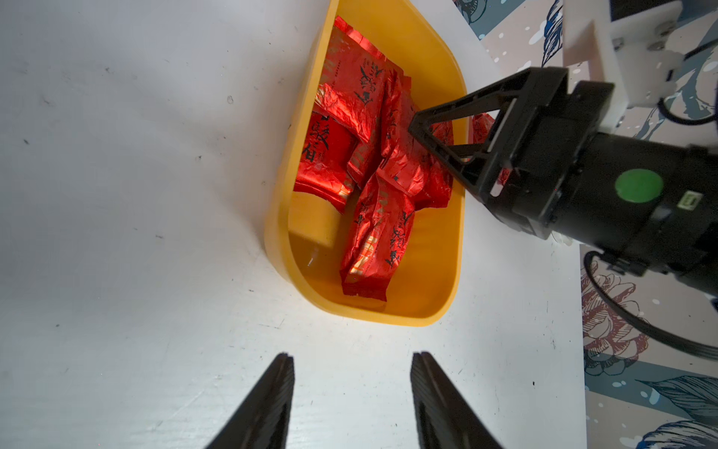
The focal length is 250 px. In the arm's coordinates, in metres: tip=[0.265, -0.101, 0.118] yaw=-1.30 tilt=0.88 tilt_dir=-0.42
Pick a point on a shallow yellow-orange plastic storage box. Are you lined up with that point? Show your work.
Shallow yellow-orange plastic storage box: pixel (305, 228)
Spot straight below the gripper: (263, 317)
Error right in the image ~ 0.029 m
Error up in the image ~ 0.061 m
Image right, in the arm's axes = (cos(yaw), sin(yaw)) = (cos(-1.30), sin(-1.30)) = (0.267, -0.964)
Image up, in the arm's axes = (-sin(yaw), cos(yaw)) = (0.964, 0.267)
Move = error right * image right + error up * image up = 0.029 * (0.267, -0.964) + 0.061 * (0.964, 0.267) = (0.067, -0.012) m
New position = tip + move = (0.265, -0.101) + (0.067, -0.012) = (0.332, -0.113) m
Length of the move = sqrt(0.067**2 + (-0.012)**2) = 0.068 m
Lined up (within 0.02 m)? 0.068 >= 0.02, so no
